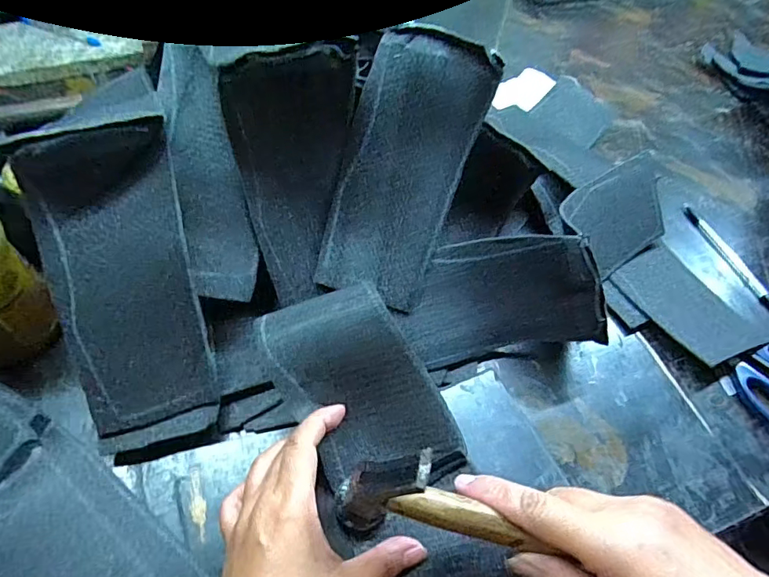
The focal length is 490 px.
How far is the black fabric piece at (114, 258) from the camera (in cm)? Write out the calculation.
Edge pixels: (84, 129), (161, 421)
Real size ≈ 20.5 cm
Size in pixels = √((161 - 84)² + (421 - 129)²) = 302 px
Distance from the camera = focal length · real size / size in pixels = 490 · 20.5 / 302 = 33.3 cm
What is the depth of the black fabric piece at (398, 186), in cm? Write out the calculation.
Edge pixels: (434, 28), (342, 289)
Real size ≈ 21.9 cm
Size in pixels = √((434 - 342)² + (289 - 28)²) = 277 px
Distance from the camera = focal length · real size / size in pixels = 490 · 21.9 / 277 = 38.7 cm
